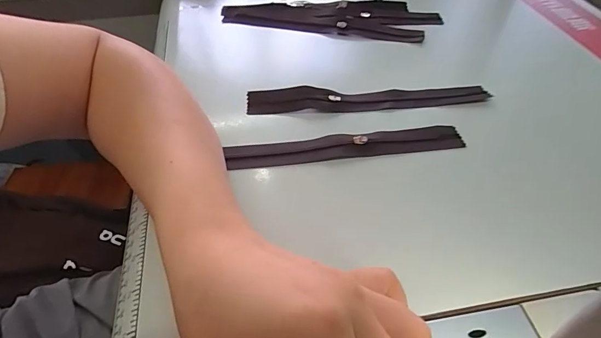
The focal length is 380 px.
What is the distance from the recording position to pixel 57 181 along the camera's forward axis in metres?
0.681

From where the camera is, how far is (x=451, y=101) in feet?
1.130

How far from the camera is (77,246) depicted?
1.734ft

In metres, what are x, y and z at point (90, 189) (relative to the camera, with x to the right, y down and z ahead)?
(-0.372, 0.036, 0.672)

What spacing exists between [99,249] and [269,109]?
357mm

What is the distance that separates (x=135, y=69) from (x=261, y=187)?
12.7 cm

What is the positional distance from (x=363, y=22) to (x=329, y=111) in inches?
6.31

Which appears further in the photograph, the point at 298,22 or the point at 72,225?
the point at 72,225

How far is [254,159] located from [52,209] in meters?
0.466

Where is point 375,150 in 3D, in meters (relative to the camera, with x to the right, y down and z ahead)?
(0.060, -0.015, 0.300)

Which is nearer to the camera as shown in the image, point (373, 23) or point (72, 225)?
point (373, 23)

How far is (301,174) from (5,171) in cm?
123.6

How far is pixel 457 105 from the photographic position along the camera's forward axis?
1.119ft

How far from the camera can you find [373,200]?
35.6cm

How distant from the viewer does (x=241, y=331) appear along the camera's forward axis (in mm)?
147

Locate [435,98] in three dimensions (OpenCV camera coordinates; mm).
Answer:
(123, -64, 345)

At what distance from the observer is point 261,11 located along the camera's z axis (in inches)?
17.85

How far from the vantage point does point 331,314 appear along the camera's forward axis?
5.69 inches

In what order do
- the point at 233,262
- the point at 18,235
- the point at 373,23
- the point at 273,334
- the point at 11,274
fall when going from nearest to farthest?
the point at 273,334
the point at 233,262
the point at 373,23
the point at 11,274
the point at 18,235

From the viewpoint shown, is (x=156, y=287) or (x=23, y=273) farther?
(x=23, y=273)

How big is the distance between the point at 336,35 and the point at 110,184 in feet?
1.607

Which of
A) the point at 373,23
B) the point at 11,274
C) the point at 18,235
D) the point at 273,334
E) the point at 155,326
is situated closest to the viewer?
the point at 273,334

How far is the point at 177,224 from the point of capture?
0.605 feet
